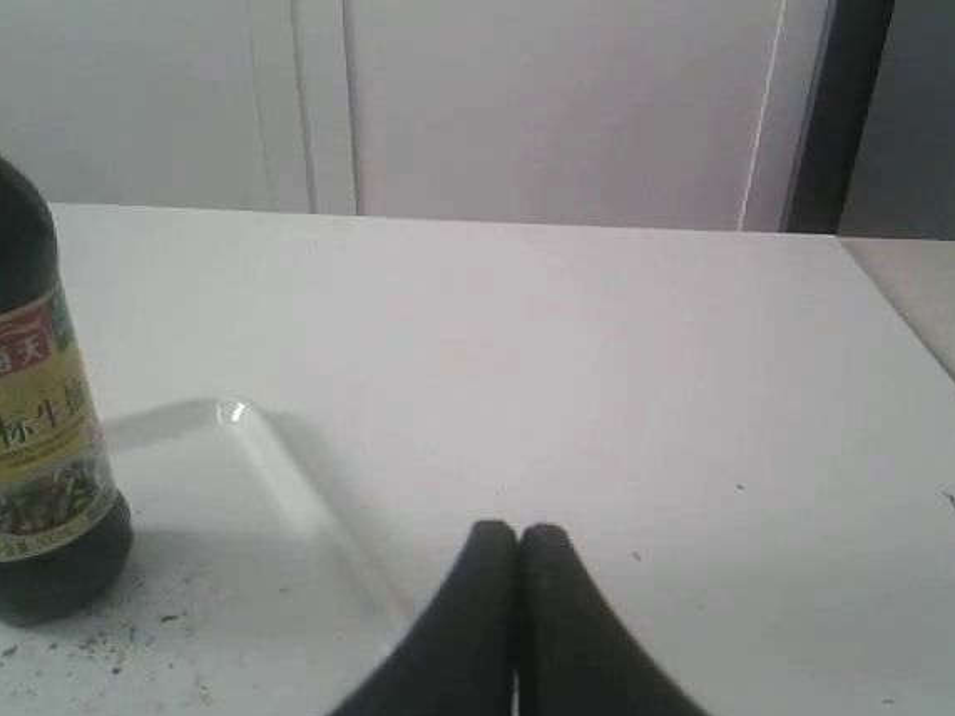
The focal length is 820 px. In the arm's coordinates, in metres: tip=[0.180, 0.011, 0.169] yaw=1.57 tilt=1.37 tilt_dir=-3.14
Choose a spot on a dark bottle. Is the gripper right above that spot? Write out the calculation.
Dark bottle: pixel (57, 517)
Going straight down, the gripper lands: below the picture
Offset right in the picture ≈ -0.166 m
Offset up in the picture ≈ 0.145 m
Picture right, in the arm's axes = (cos(yaw), sin(yaw)) = (cos(1.57), sin(1.57)) = (0.001, 1.000)
Picture up, in the arm's axes = (-sin(yaw), cos(yaw)) = (-1.000, 0.001)
Move = offset right × picture right + offset up × picture up = -0.166 × (0.001, 1.000) + 0.145 × (-1.000, 0.001) = (-0.145, -0.166) m
Goal = tip + move = (0.180, 0.011) + (-0.145, -0.166) = (0.035, -0.155) m
Length of the move = √((-0.145)² + (-0.166)²) = 0.220 m
Lined up (within 0.02 m)? 0.220 ≥ 0.02, so no
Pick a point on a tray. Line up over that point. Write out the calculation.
Tray: pixel (246, 614)
Going straight down, the gripper lands: below the picture
Offset right in the picture ≈ -0.109 m
Offset up in the picture ≈ 0.146 m
Picture right, in the arm's axes = (cos(yaw), sin(yaw)) = (cos(1.57), sin(1.57)) = (0.001, 1.000)
Picture up, in the arm's axes = (-sin(yaw), cos(yaw)) = (-1.000, 0.001)
Move = offset right × picture right + offset up × picture up = -0.109 × (0.001, 1.000) + 0.146 × (-1.000, 0.001) = (-0.146, -0.109) m
Goal = tip + move = (0.180, 0.011) + (-0.146, -0.109) = (0.034, -0.098) m
Length of the move = √((-0.146)² + (-0.109)²) = 0.182 m
Lined up already (within 0.02 m)? 0.182 ≥ 0.02, so no
